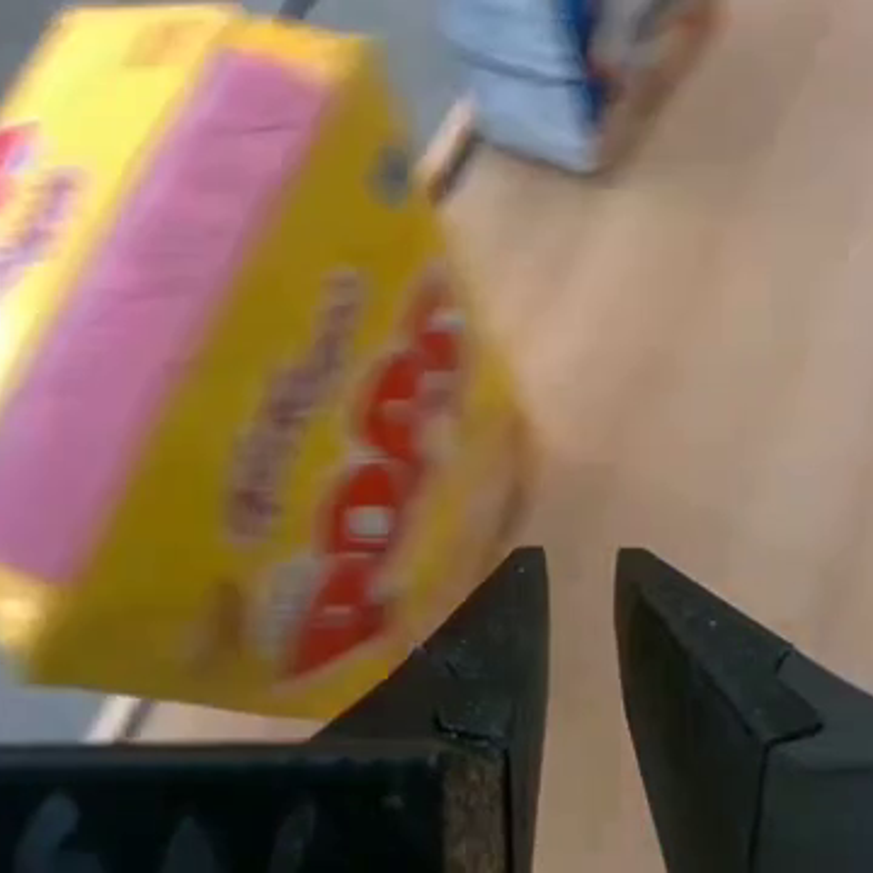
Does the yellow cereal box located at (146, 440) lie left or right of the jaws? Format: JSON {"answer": "left"}
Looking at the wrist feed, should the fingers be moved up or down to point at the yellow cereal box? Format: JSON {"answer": "up"}
